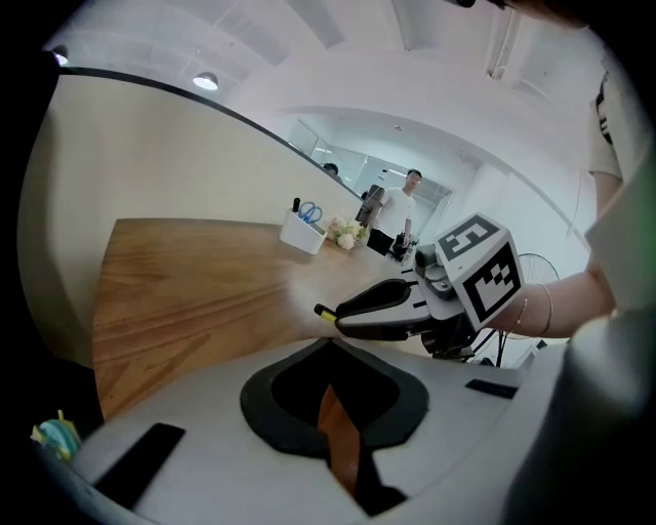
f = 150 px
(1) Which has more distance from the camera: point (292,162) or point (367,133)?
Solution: Point (367,133)
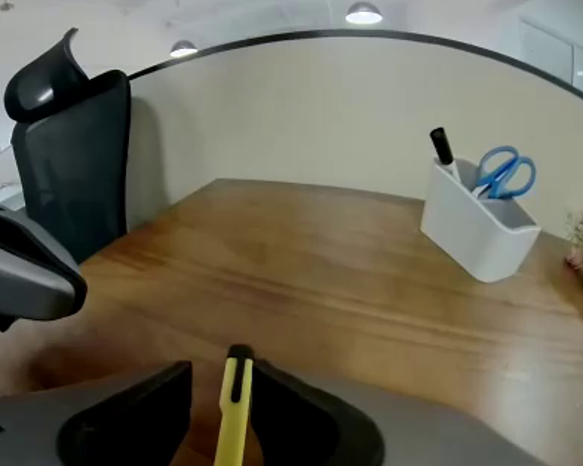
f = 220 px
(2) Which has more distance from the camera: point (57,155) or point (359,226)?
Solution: Point (57,155)
